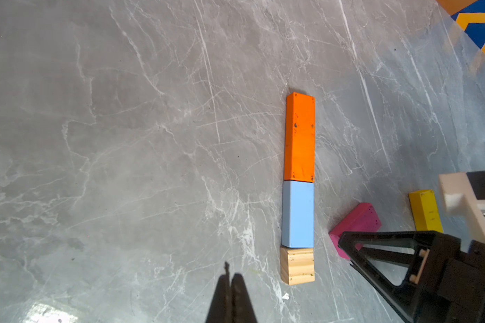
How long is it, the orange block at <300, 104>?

8.8 centimetres.

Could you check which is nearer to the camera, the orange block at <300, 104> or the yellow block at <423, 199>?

The orange block.

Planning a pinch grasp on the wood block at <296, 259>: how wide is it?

3.3 centimetres.

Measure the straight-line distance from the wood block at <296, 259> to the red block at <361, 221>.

9.1 centimetres.

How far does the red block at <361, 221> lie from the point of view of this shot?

25.7 centimetres.

